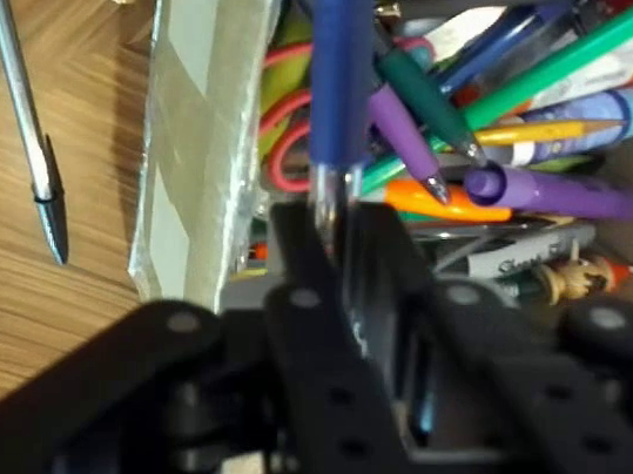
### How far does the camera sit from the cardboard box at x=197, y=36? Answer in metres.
The depth is 0.260 metres.

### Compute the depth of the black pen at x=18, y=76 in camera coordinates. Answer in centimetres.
Somewhere near 30.3 centimetres.

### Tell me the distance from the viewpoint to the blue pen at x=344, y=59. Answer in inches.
It's about 6.4 inches away.

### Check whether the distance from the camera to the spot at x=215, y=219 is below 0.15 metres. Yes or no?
no

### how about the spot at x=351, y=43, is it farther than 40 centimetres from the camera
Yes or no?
no

